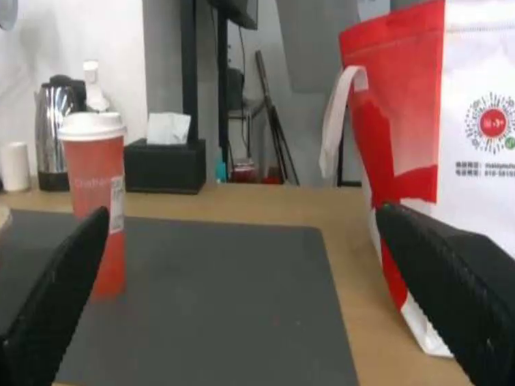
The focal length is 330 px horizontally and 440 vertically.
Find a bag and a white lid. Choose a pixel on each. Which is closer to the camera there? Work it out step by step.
Bag: pixel (440, 80), depth: about 34.3 cm
White lid: pixel (81, 126), depth: about 42.0 cm
Depths: 34.3 < 42.0
Closer: bag
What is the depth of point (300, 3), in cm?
178.9
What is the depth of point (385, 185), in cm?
40.5
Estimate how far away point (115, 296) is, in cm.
47.5
